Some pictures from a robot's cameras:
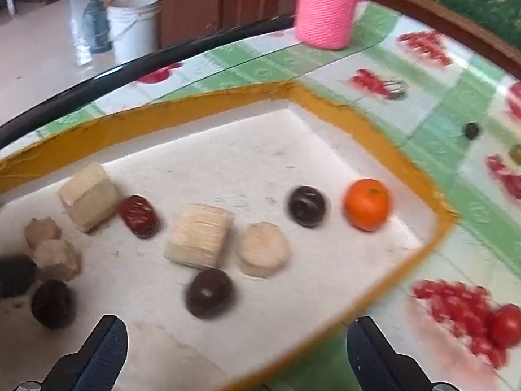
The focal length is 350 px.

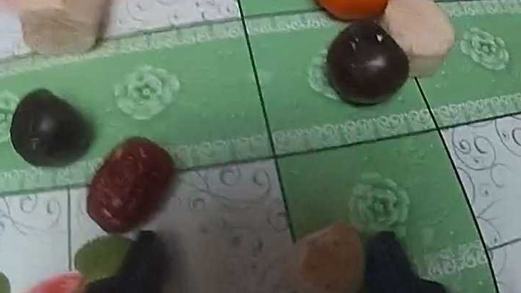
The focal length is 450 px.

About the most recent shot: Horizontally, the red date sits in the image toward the left.
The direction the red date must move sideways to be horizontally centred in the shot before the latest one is right.
